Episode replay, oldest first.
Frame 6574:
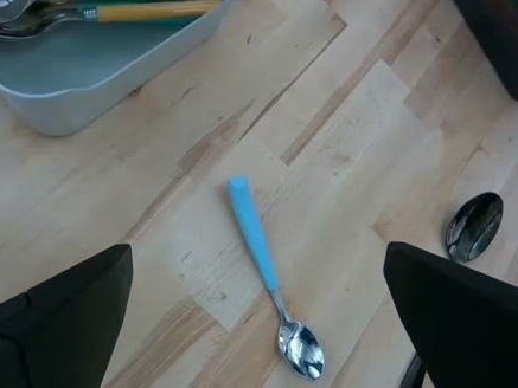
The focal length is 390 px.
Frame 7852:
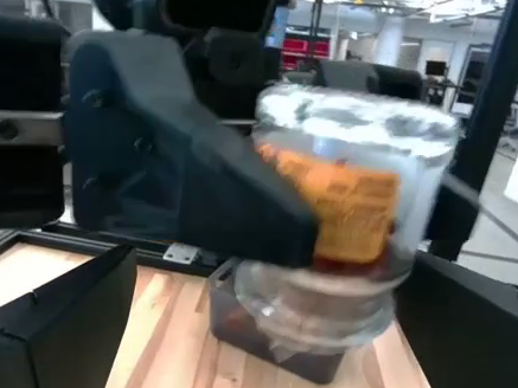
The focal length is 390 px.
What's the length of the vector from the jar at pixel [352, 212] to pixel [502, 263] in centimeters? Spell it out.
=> three hundred forty-nine centimetres
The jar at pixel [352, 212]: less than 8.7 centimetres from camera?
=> yes
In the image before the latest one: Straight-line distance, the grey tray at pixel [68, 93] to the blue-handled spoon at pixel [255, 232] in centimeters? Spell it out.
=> sixteen centimetres
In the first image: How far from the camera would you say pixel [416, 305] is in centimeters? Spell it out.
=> ten centimetres
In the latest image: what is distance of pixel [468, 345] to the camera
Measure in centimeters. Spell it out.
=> eight centimetres
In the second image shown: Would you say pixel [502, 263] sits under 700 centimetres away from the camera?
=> yes
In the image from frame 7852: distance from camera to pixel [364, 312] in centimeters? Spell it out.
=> eight centimetres
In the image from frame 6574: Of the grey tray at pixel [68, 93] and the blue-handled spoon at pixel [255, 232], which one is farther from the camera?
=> the blue-handled spoon
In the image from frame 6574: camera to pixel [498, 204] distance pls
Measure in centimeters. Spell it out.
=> thirty-six centimetres
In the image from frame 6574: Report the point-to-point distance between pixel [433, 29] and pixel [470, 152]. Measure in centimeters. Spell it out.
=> thirteen centimetres
